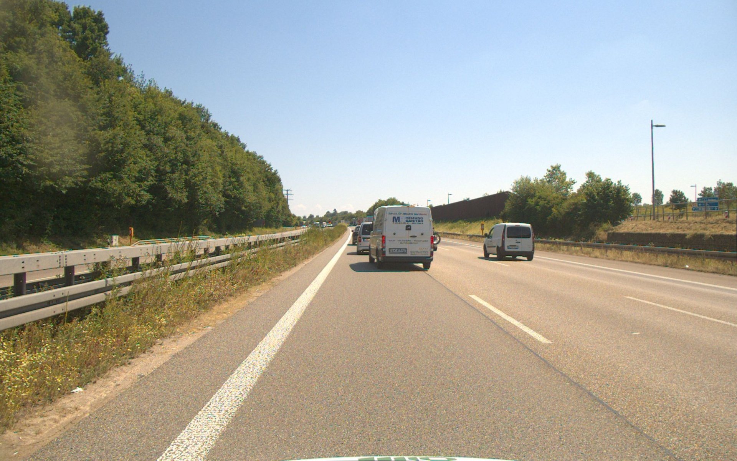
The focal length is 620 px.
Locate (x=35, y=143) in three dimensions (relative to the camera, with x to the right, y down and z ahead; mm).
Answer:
(-24075, -5629, 44027)

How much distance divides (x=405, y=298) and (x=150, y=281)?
18.3 ft

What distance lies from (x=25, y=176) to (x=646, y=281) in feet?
136

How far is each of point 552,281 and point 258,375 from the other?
13502 millimetres

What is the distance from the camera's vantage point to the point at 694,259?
90.9 ft

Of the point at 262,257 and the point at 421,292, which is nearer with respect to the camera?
the point at 421,292

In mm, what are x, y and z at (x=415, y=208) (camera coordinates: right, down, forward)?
(1427, -622, 21595)

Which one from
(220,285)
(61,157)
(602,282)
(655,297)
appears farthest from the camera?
(61,157)

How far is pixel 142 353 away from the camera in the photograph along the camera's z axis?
7589 mm

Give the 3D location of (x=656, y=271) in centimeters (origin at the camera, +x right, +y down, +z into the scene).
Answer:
(1071, 161, 2352)

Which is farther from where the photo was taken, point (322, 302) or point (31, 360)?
point (322, 302)

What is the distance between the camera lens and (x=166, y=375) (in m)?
6.53

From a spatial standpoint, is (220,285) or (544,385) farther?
(220,285)

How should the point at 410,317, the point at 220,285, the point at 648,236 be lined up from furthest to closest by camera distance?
the point at 648,236, the point at 220,285, the point at 410,317

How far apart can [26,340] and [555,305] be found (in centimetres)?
957

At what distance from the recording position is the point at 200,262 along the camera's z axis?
14560mm

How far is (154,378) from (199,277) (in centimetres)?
638

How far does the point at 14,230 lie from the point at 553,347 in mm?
48152

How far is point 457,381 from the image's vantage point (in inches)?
250

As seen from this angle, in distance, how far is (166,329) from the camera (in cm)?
920

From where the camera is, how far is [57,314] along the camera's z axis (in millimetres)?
7661

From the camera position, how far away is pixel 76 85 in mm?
53147

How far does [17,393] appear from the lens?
5073 mm
